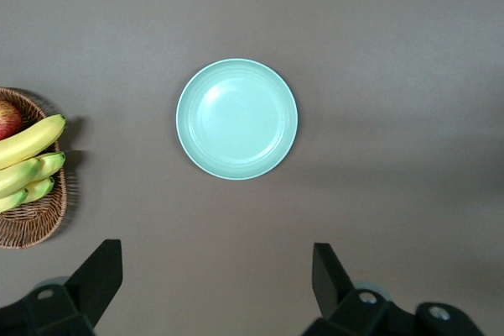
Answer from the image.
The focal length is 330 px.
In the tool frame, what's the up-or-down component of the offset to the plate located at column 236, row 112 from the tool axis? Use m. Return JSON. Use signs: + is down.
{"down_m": -0.070}
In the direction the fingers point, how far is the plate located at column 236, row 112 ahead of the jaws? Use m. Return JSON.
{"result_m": 0.394}
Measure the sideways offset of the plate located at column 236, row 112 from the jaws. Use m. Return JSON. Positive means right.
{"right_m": 0.007}
